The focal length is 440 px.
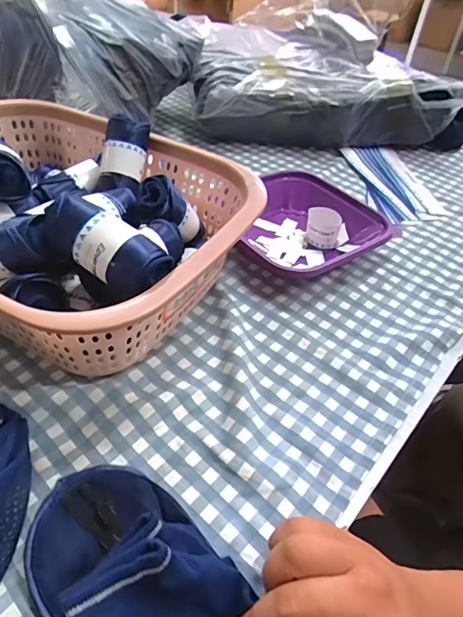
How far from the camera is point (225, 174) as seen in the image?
1.452 feet

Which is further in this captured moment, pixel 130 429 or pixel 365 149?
pixel 365 149

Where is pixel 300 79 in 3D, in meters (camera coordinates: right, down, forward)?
(0.110, -0.365, 0.693)

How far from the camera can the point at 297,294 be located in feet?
1.553

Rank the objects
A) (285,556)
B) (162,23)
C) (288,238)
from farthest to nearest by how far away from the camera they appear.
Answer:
(162,23) → (288,238) → (285,556)

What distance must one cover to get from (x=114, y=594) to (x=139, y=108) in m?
0.612

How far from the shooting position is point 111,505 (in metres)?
0.281

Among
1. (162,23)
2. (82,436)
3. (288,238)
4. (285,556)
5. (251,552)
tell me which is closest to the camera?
(285,556)

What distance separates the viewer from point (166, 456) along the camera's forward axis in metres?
0.327

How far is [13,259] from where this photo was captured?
1.093ft

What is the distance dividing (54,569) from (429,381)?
331 mm

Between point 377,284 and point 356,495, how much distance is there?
25.8cm

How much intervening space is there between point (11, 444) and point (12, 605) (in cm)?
9.1

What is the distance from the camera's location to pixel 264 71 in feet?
2.300

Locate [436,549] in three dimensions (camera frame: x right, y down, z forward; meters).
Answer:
(0.477, 0.560, 1.014)

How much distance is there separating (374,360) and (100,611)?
0.295 m

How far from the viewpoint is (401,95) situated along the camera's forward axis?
2.341ft

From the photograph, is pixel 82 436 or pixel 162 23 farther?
pixel 162 23

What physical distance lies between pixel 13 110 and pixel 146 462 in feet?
1.488

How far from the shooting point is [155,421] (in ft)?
1.125

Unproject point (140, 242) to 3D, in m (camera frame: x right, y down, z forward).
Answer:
(-0.066, -0.048, 0.317)

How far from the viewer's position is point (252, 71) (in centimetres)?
69.8

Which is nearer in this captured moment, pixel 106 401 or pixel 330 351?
pixel 106 401
